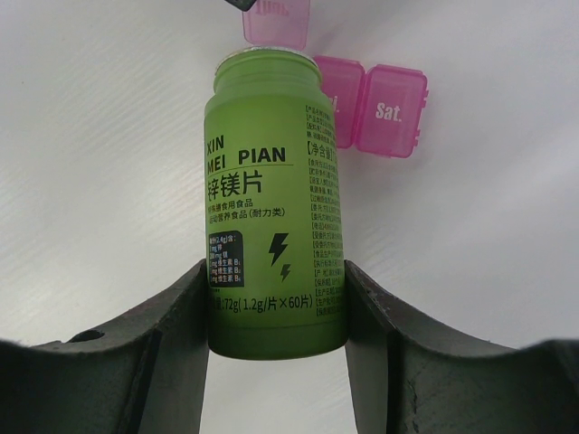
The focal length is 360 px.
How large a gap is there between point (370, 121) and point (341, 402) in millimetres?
168

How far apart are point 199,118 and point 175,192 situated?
43 millimetres

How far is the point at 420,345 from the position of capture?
6.5 cm

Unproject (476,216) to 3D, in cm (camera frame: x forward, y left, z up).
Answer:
(19.3, -10.2, 0.2)

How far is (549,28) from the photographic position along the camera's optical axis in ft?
0.574

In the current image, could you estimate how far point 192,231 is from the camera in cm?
20.5

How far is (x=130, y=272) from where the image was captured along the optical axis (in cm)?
21.1

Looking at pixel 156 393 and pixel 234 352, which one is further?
pixel 234 352

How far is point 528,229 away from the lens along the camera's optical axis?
193mm

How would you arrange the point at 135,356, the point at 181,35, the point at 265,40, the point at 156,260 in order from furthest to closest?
the point at 156,260 > the point at 181,35 > the point at 265,40 > the point at 135,356

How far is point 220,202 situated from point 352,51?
12.0 cm

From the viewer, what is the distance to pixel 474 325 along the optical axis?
20.4cm

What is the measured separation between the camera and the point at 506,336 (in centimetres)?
20.4

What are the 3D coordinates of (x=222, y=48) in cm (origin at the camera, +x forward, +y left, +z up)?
(18.6, 3.6, 9.1)

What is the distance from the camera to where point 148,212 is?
0.669 feet

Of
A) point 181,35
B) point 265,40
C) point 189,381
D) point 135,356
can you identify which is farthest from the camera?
point 181,35

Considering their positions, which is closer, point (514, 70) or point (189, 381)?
point (189, 381)

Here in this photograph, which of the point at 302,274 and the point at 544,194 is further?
the point at 544,194

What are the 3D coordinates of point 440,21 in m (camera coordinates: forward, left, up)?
(0.177, -0.076, 0.101)

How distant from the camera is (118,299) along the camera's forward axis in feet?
0.705

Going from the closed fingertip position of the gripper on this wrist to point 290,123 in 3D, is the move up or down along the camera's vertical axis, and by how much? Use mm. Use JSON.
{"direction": "up", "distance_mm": 51}

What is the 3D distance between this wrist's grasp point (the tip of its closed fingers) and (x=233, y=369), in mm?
105

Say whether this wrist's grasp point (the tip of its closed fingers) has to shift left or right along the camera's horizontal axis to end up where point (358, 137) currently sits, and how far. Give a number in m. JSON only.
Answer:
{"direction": "right", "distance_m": 0.037}

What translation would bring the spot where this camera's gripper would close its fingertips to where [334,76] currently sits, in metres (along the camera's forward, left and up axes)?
(0.014, -0.024, 0.087)

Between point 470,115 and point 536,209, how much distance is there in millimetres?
63

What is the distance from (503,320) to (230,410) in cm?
17.5
